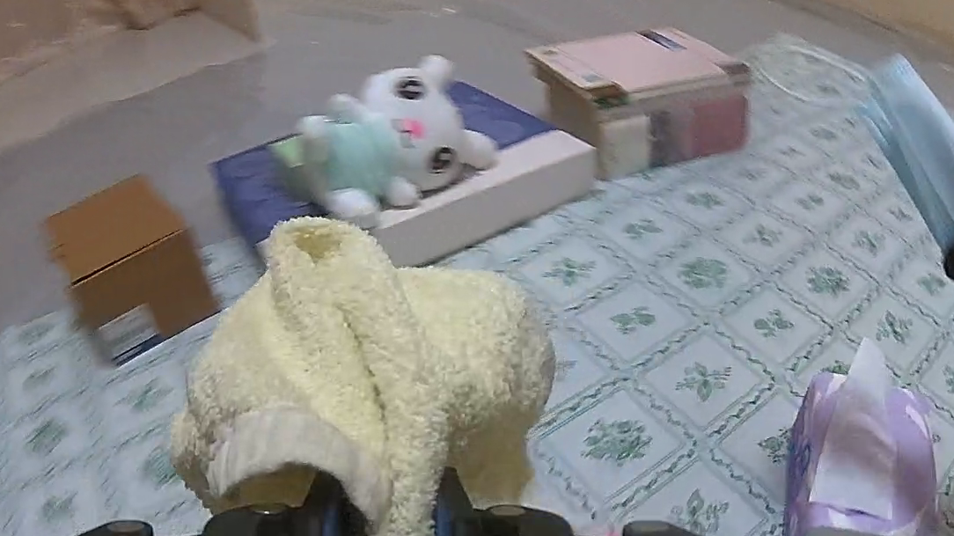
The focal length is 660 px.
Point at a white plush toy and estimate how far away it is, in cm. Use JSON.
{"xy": [396, 143], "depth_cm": 58.5}
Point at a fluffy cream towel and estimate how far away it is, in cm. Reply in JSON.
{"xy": [362, 370], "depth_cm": 14.6}
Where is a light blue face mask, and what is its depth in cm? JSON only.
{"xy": [934, 159], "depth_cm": 20.8}
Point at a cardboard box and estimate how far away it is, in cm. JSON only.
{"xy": [127, 250], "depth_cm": 55.7}
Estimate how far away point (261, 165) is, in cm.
73.6
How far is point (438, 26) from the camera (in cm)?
124.4
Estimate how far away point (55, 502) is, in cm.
46.9
